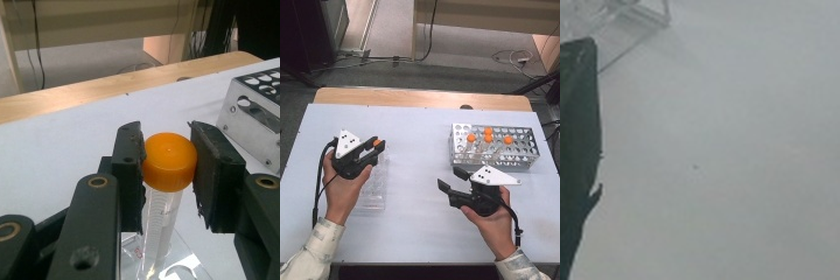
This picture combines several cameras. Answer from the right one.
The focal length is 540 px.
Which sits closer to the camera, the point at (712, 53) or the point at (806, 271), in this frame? the point at (806, 271)
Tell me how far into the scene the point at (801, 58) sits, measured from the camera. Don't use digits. twenty-eight centimetres
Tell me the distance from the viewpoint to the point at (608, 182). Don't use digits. twenty-four centimetres
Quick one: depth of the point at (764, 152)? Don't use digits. twenty-five centimetres
